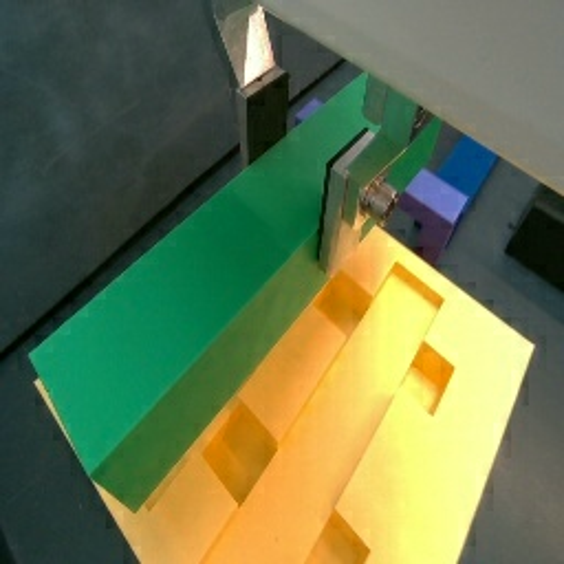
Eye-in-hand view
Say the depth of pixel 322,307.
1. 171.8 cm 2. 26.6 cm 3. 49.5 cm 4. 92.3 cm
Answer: 2. 26.6 cm
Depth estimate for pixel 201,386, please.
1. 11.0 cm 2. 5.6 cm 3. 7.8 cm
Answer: 1. 11.0 cm
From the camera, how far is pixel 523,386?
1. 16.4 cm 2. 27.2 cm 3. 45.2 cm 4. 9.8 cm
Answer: 2. 27.2 cm
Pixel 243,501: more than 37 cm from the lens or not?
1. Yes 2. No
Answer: 2. No
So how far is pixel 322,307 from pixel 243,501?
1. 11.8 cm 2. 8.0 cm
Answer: 1. 11.8 cm
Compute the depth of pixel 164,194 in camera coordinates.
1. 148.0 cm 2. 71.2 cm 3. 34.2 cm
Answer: 3. 34.2 cm
